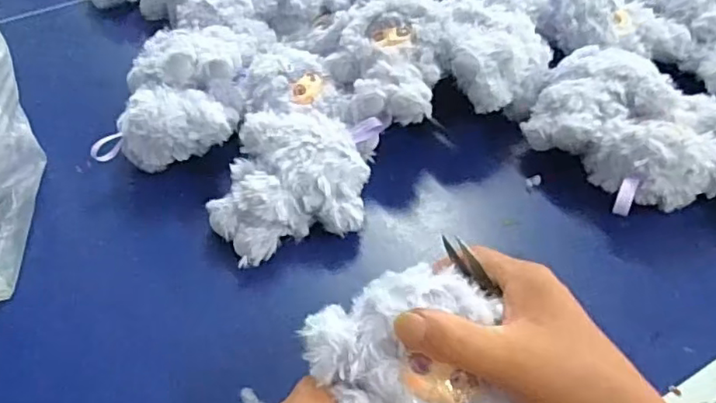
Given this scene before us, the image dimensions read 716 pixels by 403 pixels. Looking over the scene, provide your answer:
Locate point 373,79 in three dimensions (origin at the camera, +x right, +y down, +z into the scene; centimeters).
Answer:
(1.3, -10.5, 51.9)

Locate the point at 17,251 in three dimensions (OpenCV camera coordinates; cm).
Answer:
(-27.2, 4.0, 46.5)

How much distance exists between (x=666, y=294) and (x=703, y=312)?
0.025 m

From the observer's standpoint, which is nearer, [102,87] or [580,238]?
[580,238]

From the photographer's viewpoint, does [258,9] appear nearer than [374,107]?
No

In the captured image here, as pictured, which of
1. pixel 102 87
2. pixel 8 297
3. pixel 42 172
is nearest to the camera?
pixel 8 297

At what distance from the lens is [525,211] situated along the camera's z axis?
20.31 inches

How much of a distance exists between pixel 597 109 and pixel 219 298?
345 mm

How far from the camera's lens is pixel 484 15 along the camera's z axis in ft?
1.851

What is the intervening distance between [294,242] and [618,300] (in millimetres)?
250

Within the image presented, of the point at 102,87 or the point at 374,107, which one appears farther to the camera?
the point at 102,87

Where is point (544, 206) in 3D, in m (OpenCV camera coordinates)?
(0.156, 0.004, 0.520)

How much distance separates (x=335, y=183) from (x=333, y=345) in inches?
7.06

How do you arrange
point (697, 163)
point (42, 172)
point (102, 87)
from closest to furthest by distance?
1. point (697, 163)
2. point (42, 172)
3. point (102, 87)

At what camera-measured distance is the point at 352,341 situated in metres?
0.319

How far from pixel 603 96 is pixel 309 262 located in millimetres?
283

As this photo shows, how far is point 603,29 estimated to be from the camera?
0.614 metres

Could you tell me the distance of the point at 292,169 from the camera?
1.536ft

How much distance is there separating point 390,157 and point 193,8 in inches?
10.35

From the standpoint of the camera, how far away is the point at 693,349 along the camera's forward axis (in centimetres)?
43.1

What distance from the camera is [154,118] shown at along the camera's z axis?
49.7 centimetres

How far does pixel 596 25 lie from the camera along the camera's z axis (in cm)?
61.4

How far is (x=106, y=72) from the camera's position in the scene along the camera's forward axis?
2.128 ft
